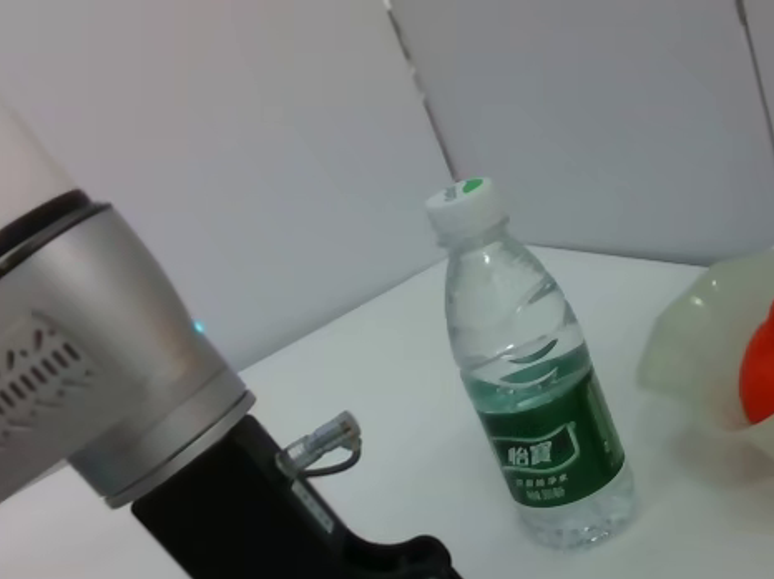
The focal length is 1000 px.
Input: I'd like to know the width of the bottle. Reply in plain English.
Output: The span of the bottle from edge to edge is 5.8 centimeters.
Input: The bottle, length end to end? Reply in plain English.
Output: In real life, the bottle is about 17.9 centimeters long.
